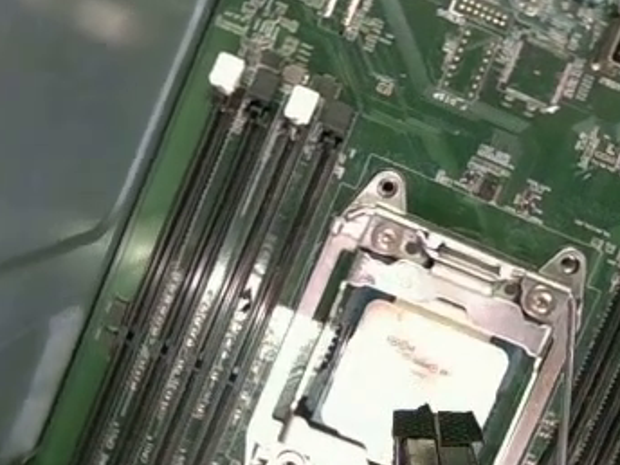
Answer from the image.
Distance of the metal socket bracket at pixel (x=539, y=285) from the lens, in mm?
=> about 196 mm
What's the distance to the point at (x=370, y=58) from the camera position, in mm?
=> about 196 mm
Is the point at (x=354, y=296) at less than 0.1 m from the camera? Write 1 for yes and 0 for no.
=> 0
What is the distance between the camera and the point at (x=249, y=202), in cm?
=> about 20.2 cm
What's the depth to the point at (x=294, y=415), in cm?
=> about 20.6 cm
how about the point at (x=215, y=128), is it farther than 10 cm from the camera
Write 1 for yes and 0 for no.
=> 1
